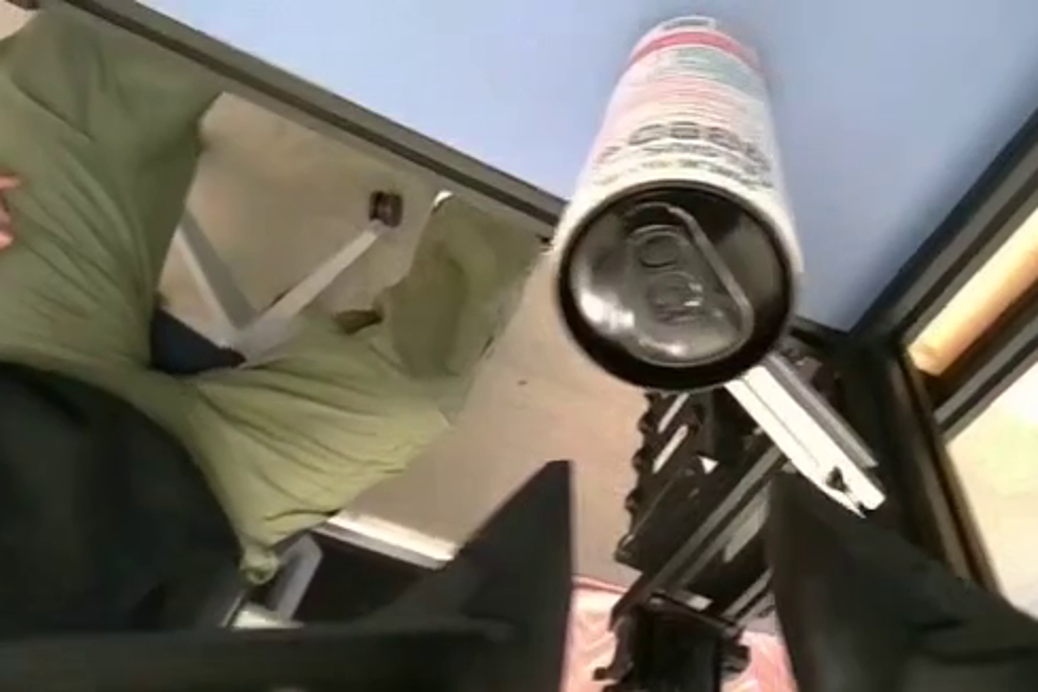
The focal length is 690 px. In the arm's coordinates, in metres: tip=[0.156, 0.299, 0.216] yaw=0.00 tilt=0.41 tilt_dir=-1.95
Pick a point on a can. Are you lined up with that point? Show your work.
Can: at (673, 240)
Going straight down, the gripper lands at: (704, 294)
Gap right in the image ≈ -0.007 m
Gap up in the image ≈ 0.012 m
Image right, in the arm's axes = (cos(yaw), sin(yaw)) = (cos(0.00), sin(0.00)) = (1.000, 0.000)
Image up, in the arm's axes = (-sin(yaw), cos(yaw)) = (0.000, 1.000)
Move = gap right * image right + gap up * image up = -0.007 * (1.000, 0.000) + 0.012 * (0.000, 1.000) = (-0.007, 0.012) m
Target = tip + move = (0.156, 0.299) + (-0.007, 0.012) = (0.149, 0.311) m
Distance to move = sqrt((-0.007)^2 + 0.012^2) = 0.014 m
Lined up (within 0.02 m)? 0.014 < 0.02, so yes
